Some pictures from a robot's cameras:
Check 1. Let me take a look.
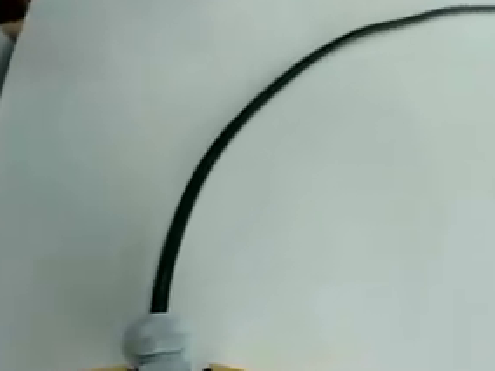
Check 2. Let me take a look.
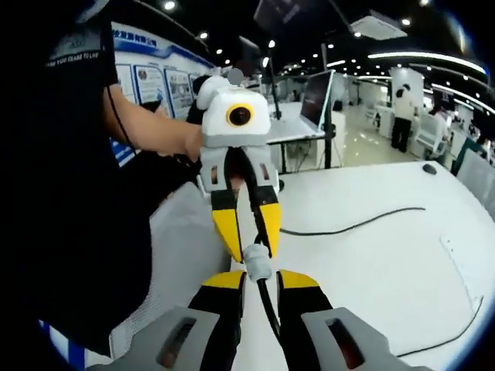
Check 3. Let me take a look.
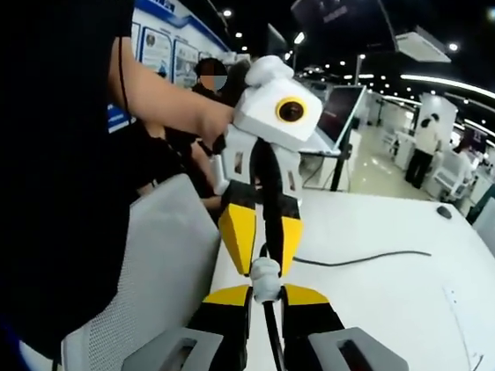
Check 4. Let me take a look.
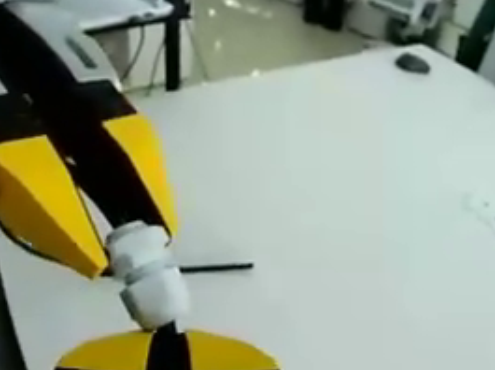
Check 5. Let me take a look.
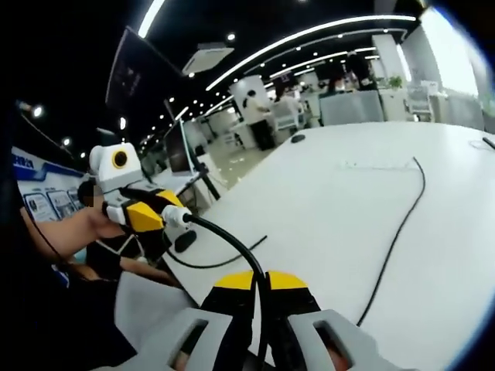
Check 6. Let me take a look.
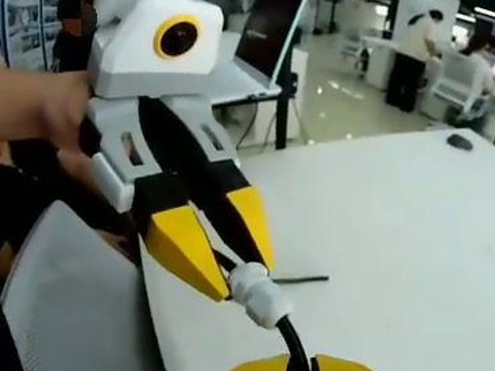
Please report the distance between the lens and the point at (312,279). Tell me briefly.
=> The depth is 370 mm.
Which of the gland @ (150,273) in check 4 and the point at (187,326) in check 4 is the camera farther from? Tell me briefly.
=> It's the point at (187,326) in check 4.
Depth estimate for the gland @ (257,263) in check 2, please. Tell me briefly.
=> Roughly 113 mm from the viewpoint.
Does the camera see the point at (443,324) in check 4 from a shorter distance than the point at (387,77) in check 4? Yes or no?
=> Yes.
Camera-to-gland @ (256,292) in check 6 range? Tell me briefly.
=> I'd say 110 mm.
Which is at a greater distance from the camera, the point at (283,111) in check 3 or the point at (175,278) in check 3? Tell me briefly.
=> I think the point at (175,278) in check 3.
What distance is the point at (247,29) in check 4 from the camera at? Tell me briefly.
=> Somewhere near 3304 mm.
